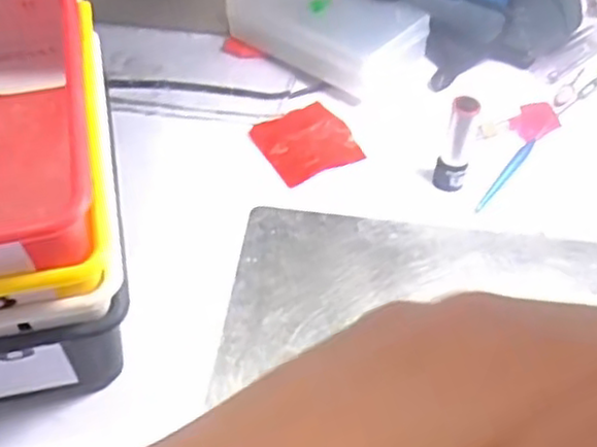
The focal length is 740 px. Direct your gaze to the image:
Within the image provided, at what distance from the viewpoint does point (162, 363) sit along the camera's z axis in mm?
355

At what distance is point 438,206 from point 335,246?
0.223ft

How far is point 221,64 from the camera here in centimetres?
50.2

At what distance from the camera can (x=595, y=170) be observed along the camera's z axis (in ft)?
1.46

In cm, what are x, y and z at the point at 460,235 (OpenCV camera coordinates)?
(8.9, 0.7, 40.8)

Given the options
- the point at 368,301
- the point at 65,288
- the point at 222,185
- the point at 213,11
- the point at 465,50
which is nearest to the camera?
the point at 65,288

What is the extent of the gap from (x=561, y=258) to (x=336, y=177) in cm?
13.2

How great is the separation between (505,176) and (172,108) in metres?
0.21

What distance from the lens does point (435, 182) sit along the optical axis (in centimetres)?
43.0

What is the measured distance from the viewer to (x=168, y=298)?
1.238 ft

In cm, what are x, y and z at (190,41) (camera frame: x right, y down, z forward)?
(-7.6, -12.8, 52.0)

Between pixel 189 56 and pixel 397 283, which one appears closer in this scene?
pixel 397 283

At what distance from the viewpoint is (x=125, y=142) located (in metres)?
0.45

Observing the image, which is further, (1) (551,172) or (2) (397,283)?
(1) (551,172)

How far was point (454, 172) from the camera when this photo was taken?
0.42 meters

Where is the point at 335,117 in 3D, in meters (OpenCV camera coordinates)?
(0.023, -0.066, 0.462)

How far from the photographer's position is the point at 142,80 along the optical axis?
0.48 m

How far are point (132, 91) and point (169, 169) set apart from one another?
7.2cm

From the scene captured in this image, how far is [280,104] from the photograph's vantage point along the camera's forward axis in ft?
1.55

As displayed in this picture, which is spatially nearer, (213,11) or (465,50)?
(465,50)

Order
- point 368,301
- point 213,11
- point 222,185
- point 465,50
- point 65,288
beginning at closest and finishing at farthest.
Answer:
1. point 65,288
2. point 368,301
3. point 222,185
4. point 465,50
5. point 213,11

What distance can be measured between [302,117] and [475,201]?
11.8 cm

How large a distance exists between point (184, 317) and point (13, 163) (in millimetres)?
110
